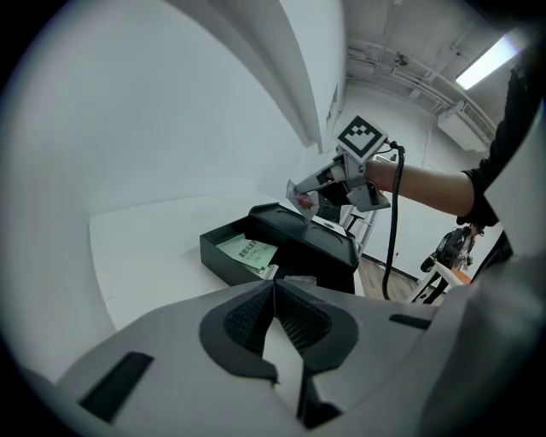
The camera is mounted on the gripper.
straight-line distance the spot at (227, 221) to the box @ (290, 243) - 0.207 metres
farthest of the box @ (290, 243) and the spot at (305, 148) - the spot at (305, 148)
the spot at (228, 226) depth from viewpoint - 0.230 metres
